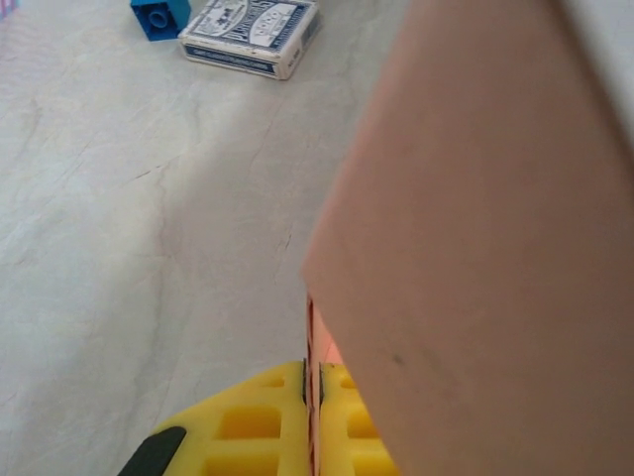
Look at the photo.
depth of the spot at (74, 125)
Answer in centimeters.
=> 29.1
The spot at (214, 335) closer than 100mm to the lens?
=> No.
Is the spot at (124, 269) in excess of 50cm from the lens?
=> No.
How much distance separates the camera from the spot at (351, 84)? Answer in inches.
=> 10.7
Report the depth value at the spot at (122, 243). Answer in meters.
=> 0.237
